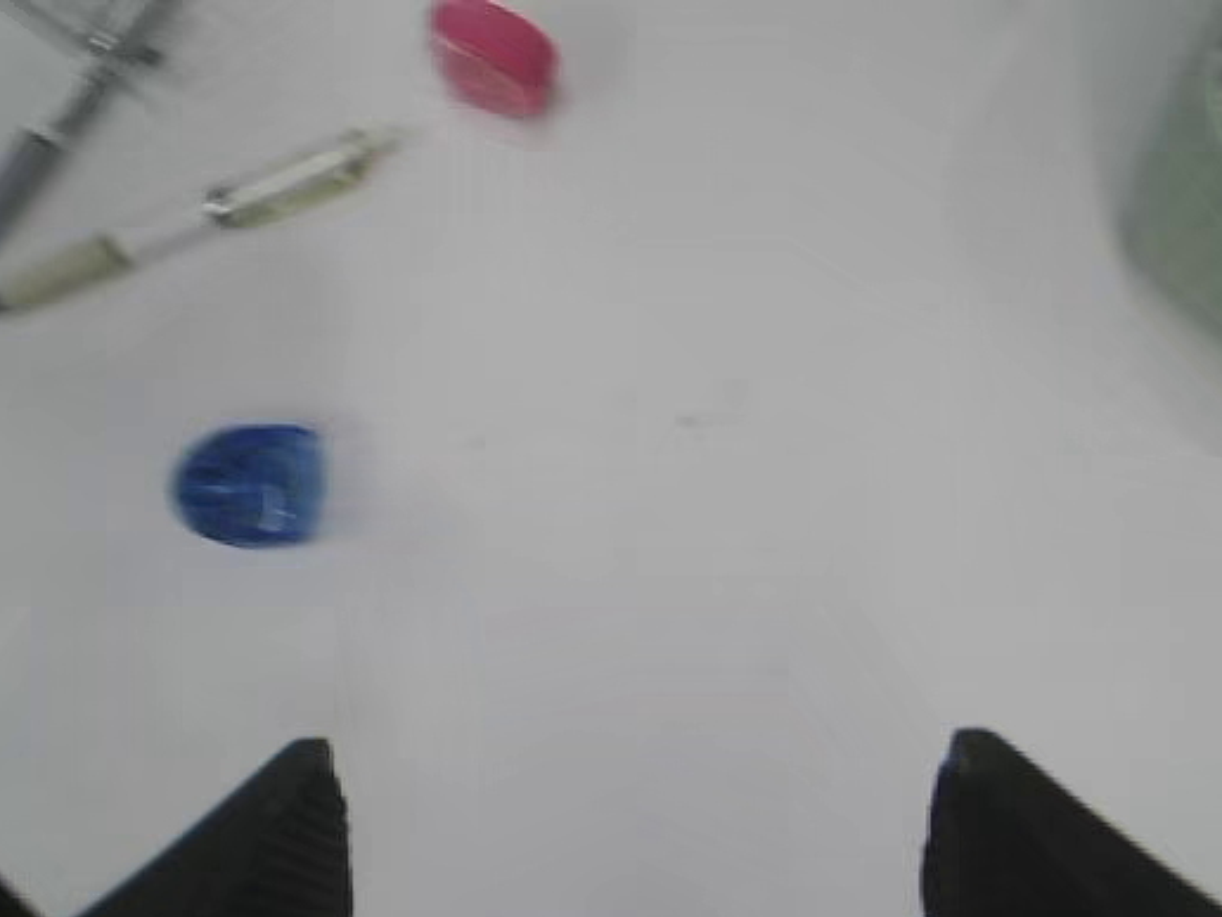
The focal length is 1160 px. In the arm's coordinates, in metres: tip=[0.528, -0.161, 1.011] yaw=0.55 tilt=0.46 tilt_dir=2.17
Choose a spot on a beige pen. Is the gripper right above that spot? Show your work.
Beige pen: pixel (261, 200)
Where the gripper would land: (634, 635)
Error right in the image ≈ -0.120 m
Error up in the image ≈ 0.139 m
Image right, in the arm's axes = (cos(yaw), sin(yaw)) = (cos(0.55), sin(0.55)) = (0.853, 0.523)
Image up, in the arm's axes = (-sin(yaw), cos(yaw)) = (-0.523, 0.853)
Move = error right × image right + error up × image up = -0.120 × (0.853, 0.523) + 0.139 × (-0.523, 0.853) = (-0.175, 0.056) m
Goal = tip + move = (0.528, -0.161) + (-0.175, 0.056) = (0.353, -0.105) m
Distance to move = √((-0.175)² + 0.056²) = 0.184 m
Lined up (within 0.02 m)? 0.184 ≥ 0.02, so no
